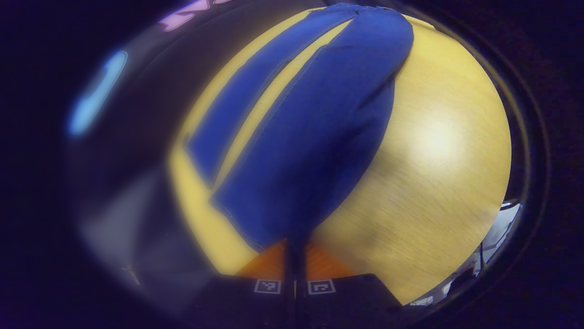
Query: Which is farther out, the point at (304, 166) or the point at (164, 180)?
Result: Of the point at (304, 166) and the point at (164, 180), the more distant from the viewpoint is the point at (164, 180).
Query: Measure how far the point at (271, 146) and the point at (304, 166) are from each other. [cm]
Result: From the point at (271, 146) to the point at (304, 166) it is 5.7 centimetres.
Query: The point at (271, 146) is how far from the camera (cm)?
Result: Relative to the camera, the point at (271, 146) sits at a depth of 18.8 centimetres.
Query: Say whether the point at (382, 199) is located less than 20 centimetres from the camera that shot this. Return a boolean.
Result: True
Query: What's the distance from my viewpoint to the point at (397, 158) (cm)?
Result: In camera coordinates, the point at (397, 158) has a depth of 11.2 centimetres.
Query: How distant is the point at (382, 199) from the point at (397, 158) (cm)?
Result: The distance separating the point at (397, 158) and the point at (382, 199) is roughly 4.3 centimetres.
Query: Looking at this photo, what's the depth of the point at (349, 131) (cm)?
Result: The z-distance from the camera to the point at (349, 131) is 13.7 centimetres.
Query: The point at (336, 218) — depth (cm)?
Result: From the viewpoint of this photo, the point at (336, 218) is 12.7 centimetres away.
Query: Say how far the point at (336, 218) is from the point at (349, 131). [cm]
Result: The distance separating the point at (336, 218) and the point at (349, 131) is roughly 9.2 centimetres.
